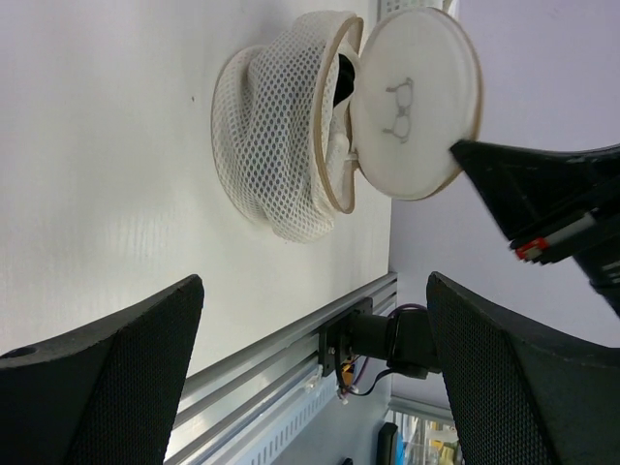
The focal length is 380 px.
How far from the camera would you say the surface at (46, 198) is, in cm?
~18.6 centimetres.

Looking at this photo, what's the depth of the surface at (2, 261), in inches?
~6.7 inches.

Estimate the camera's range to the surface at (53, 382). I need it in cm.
~6.5 centimetres.

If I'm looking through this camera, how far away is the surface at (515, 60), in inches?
~28.6 inches.

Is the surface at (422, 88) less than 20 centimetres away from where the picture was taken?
No.

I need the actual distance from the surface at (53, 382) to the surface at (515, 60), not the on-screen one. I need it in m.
~0.870 metres.

